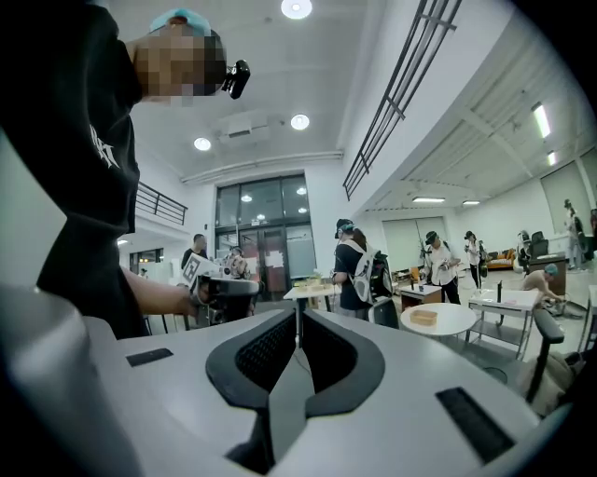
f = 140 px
lens-to-spot at <247, 141> distance:
13.4 ft
lens-to-spot at <282, 189> distance:
16.9 ft
lens-to-spot at <383, 147> distance:
6.5 ft
lens-to-spot at <201, 191> distance:
16.2 ft
lens-to-spot at <200, 181> distance:
15.7 ft
lens-to-spot at <392, 136> distance:
5.5 ft
d(the spot at <354, 164>, the spot at <282, 189>):
9.0 ft
Distance (the spot at <383, 147>, the spot at <392, 136>):
1.0 ft
